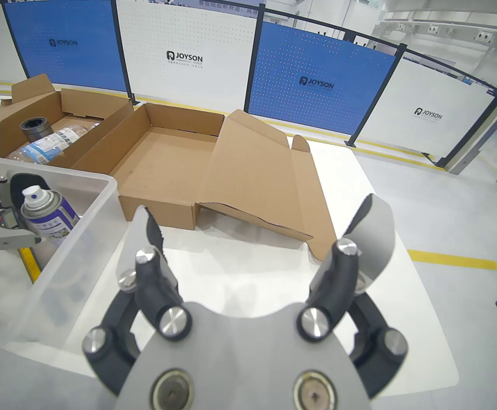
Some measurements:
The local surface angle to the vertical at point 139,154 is 88 degrees.
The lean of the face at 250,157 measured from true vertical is 72 degrees.
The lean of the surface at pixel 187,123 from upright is 6 degrees.
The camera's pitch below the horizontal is 49 degrees.
